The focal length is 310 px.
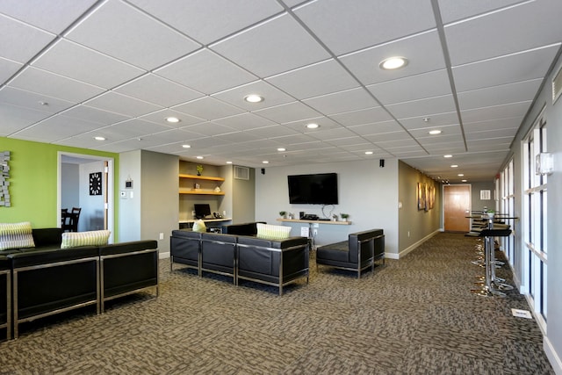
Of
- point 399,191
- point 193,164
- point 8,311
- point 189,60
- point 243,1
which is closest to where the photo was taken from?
point 243,1

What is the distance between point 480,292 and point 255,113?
171 inches

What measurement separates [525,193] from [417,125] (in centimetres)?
172

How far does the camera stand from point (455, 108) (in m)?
3.63

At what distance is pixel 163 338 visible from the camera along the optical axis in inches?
122

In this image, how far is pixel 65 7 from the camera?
5.90 feet

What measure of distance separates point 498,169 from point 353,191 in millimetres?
4876

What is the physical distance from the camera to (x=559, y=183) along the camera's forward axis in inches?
95.0

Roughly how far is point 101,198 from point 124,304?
502cm

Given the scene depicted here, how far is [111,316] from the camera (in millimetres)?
3645

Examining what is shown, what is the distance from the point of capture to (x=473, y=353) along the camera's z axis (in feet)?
9.31

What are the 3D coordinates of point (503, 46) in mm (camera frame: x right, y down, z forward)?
(1602, -1011, 2195)

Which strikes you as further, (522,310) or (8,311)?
(522,310)

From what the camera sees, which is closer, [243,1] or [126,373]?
[243,1]

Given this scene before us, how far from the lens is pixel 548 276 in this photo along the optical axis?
2.79 metres

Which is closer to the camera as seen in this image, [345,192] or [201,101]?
[201,101]

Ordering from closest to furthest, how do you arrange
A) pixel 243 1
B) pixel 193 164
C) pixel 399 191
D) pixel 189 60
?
1. pixel 243 1
2. pixel 189 60
3. pixel 399 191
4. pixel 193 164

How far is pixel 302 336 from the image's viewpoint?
124 inches

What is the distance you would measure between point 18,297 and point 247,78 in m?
3.15

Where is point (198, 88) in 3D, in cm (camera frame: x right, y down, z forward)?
(-82, -100, 306)

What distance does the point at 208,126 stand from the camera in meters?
4.57

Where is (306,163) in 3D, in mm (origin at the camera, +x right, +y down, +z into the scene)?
(761, -696, 8961)

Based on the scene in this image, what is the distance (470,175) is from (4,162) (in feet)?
43.5
